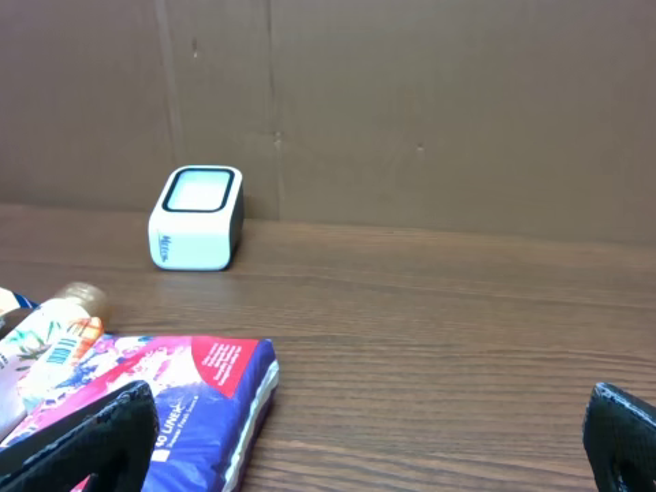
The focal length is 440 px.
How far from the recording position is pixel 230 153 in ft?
2.02

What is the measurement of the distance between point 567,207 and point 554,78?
17.1 centimetres

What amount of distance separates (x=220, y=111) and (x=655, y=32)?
52.6 centimetres

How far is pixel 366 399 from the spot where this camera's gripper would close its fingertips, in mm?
257

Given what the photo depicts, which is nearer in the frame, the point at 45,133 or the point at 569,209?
the point at 569,209

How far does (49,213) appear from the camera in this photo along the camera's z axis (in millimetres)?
678

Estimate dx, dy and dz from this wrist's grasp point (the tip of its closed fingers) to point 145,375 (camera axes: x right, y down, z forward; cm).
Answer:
(-11.9, 4.5, 18.8)

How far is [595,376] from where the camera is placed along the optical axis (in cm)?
35.0

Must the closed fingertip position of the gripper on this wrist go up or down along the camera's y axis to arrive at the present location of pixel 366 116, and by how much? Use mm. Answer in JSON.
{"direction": "up", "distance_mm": 199}

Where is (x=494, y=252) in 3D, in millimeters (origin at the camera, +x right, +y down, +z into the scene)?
(213, 8, 551)

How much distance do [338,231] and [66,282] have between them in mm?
321

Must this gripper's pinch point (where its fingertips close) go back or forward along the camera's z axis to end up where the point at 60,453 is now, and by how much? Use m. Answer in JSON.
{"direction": "back", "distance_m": 0.023}

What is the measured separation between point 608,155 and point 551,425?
0.39 m

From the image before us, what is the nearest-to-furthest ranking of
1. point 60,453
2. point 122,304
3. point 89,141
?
1. point 60,453
2. point 122,304
3. point 89,141

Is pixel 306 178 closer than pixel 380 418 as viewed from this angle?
No

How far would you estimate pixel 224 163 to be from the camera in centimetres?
62.3

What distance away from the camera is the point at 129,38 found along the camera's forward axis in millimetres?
567

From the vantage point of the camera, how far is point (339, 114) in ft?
1.86

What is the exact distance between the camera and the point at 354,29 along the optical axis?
0.52 m

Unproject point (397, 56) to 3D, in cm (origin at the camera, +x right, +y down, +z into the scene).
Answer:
(8.3, -22.6, 52.2)

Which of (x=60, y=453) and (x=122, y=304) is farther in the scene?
(x=122, y=304)

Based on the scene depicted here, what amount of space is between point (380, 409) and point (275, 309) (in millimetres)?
161

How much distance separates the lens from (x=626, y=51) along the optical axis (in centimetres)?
47.5

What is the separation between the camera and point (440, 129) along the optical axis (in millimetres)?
552

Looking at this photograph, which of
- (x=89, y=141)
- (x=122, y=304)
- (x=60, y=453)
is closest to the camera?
(x=60, y=453)

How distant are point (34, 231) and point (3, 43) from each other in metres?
0.24

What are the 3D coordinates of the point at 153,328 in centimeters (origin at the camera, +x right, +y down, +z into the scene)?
(-15.9, 7.6, 42.4)
